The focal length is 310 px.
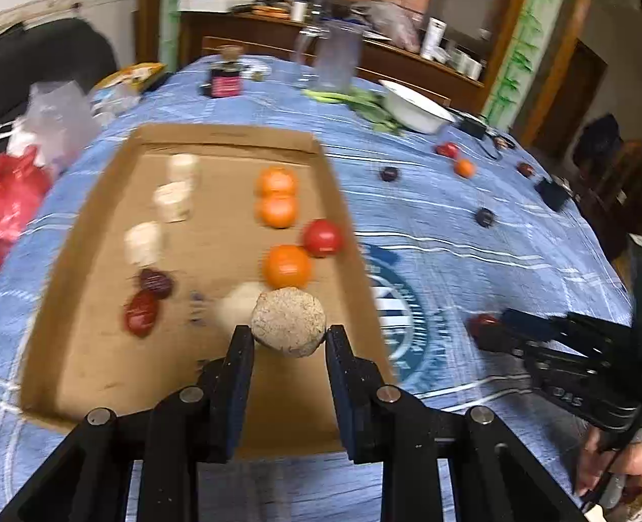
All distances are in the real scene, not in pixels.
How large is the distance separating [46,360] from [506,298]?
1.295ft

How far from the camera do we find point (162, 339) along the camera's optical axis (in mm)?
174

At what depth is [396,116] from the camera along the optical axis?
0.502 meters

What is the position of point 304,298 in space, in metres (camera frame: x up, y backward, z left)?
(-0.015, -0.120, 0.006)

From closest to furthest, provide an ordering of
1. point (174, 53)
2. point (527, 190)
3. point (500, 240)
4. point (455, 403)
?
point (455, 403) < point (500, 240) < point (527, 190) < point (174, 53)

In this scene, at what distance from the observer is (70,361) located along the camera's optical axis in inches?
5.58

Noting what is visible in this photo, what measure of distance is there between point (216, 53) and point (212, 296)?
4.000 feet

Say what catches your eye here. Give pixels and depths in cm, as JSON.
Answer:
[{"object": "crumbly puck", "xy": [289, 327], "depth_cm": 11.4}]

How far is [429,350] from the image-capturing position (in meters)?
0.225

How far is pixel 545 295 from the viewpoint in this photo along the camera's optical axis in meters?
0.312

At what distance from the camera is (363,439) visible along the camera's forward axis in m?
0.069

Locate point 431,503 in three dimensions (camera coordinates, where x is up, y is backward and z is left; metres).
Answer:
(-0.047, -0.044, -0.023)

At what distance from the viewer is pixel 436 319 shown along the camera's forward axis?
0.247 meters

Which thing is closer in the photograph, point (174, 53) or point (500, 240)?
point (500, 240)

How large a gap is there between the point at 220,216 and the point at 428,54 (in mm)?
1052

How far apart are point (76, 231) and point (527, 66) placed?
1.491 meters

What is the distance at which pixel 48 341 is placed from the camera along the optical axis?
0.418ft

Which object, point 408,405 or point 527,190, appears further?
point 527,190
